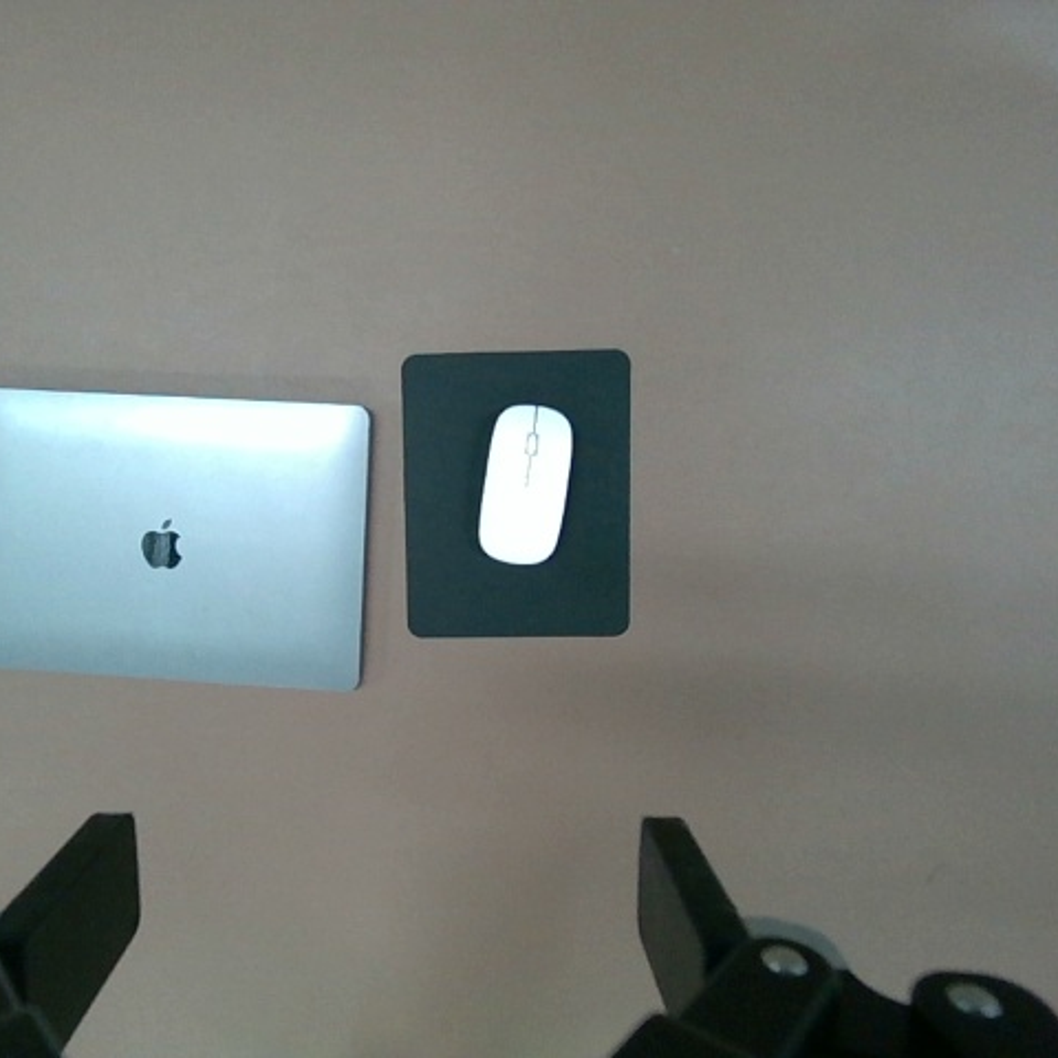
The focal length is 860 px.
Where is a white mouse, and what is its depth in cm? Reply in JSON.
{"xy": [530, 450], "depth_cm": 59.7}
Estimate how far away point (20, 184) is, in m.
0.61
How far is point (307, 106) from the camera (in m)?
0.60
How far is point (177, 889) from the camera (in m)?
0.67
